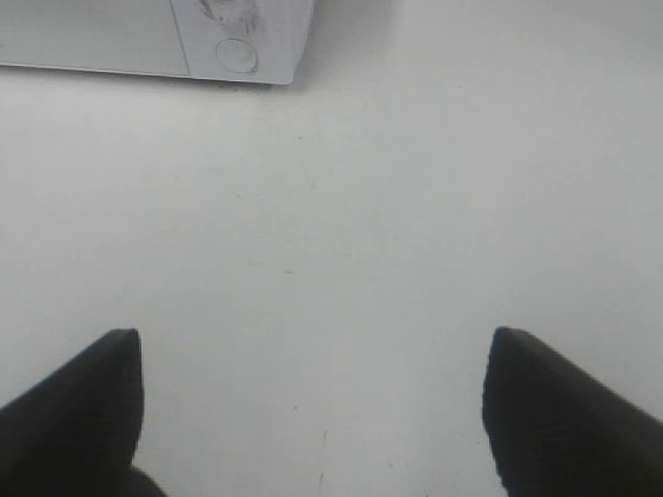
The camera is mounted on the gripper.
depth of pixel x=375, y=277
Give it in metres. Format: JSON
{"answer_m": 0.431}

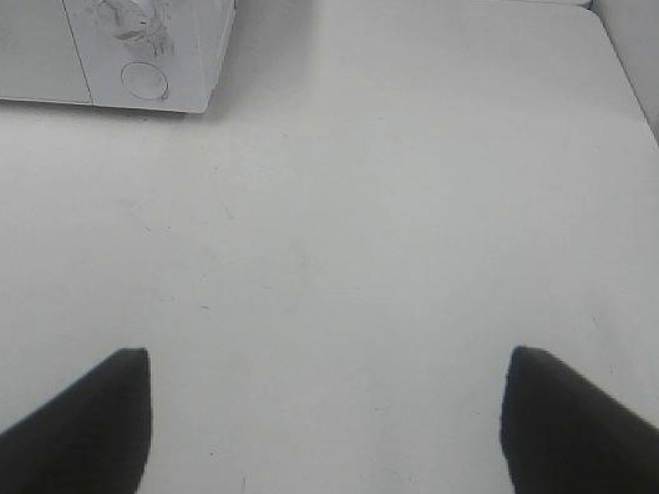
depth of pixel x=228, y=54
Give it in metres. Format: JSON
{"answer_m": 0.593}

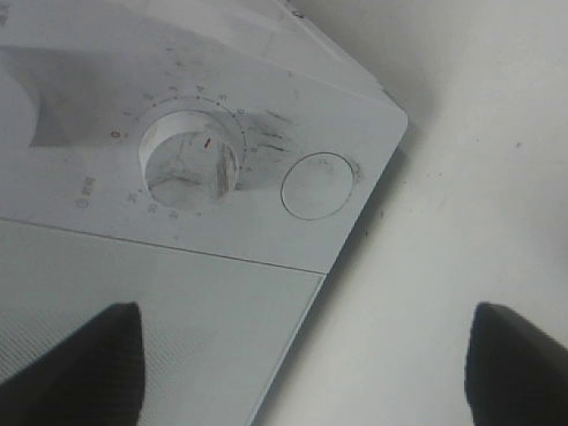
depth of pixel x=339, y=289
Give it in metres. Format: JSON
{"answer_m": 0.317}

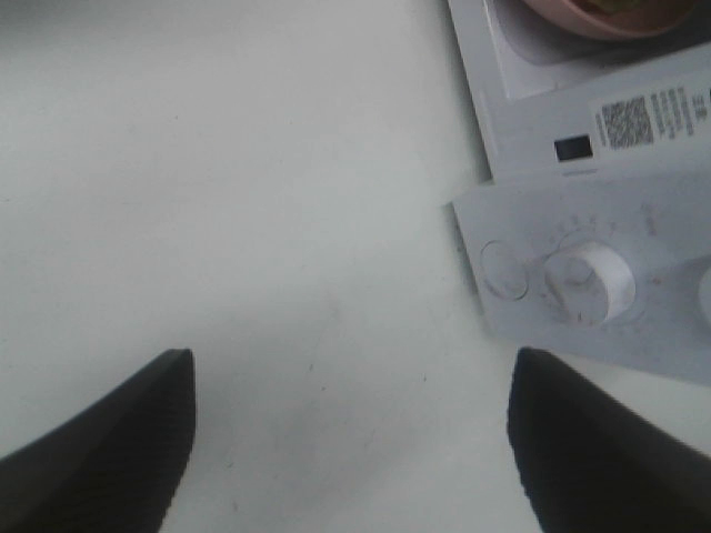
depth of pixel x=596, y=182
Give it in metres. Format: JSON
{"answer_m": 0.244}

